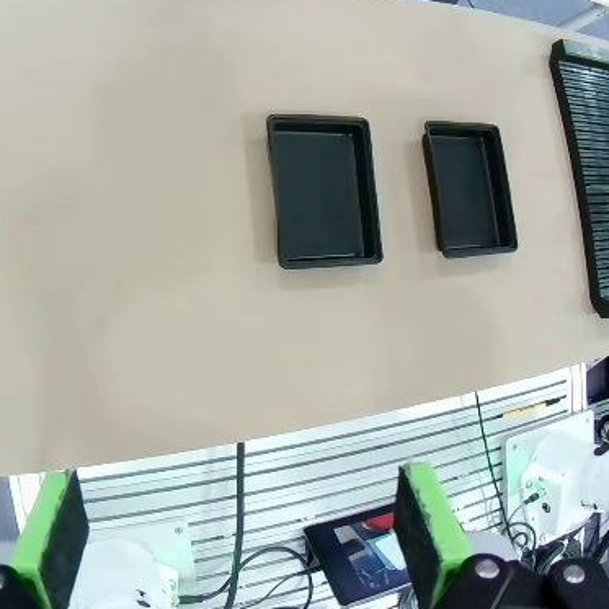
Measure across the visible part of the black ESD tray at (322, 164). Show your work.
Actual size ≈ 18.7 cm
Edges: (318, 117), (331, 265)
Size in the image = √((331 − 318)² + (265 − 117)²) = 149 px
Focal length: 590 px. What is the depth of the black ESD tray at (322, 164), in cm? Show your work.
Distance from the camera = focal length × actual size / size in the image = 590 × 18.7 / 149 = 74.0 cm
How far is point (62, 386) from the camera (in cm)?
63.7
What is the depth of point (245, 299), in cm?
70.2
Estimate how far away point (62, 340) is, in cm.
63.9
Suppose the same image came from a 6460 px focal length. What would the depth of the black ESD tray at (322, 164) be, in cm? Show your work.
Distance from the camera = focal length × actual size / size in the image = 6460 × 18.7 / 149 = 810.8 cm
